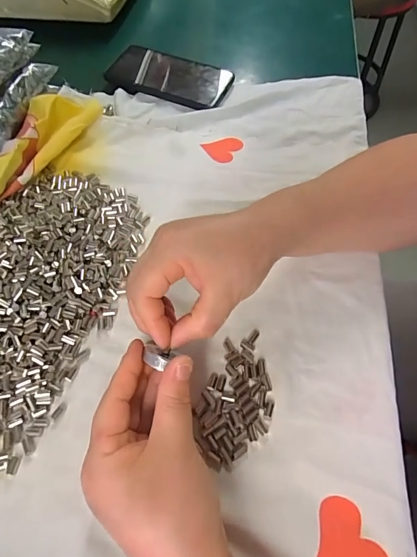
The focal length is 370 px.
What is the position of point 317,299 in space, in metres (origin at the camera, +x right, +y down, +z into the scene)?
(0.091, 0.015, 0.328)

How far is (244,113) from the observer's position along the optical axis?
1.445 feet

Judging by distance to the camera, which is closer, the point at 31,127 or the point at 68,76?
the point at 31,127

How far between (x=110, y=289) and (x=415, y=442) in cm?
42.7

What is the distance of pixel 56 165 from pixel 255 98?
25.3 cm

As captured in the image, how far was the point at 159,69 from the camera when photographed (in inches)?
18.84

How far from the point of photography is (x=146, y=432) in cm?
24.5

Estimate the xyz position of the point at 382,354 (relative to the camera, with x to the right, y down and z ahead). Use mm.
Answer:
(133, 56, 308)

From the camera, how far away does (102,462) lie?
7.93 inches

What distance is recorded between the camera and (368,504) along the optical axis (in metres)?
0.259

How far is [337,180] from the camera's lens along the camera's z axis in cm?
28.4

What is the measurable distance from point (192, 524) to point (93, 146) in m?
0.365

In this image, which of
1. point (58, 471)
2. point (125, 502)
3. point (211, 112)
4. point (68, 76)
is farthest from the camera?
point (68, 76)

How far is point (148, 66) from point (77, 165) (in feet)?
0.640

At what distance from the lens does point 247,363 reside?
0.295 metres

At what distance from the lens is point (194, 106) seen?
1.464 ft

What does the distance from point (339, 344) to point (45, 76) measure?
0.436 meters

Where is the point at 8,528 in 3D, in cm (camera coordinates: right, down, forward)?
(-12.9, 15.8, 24.5)

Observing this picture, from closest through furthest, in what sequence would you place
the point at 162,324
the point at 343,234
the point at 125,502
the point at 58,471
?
the point at 125,502, the point at 162,324, the point at 58,471, the point at 343,234

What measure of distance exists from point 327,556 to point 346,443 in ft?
0.213

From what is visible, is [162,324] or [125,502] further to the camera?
[162,324]

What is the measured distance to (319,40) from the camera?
1.816ft

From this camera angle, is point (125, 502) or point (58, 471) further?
point (58, 471)
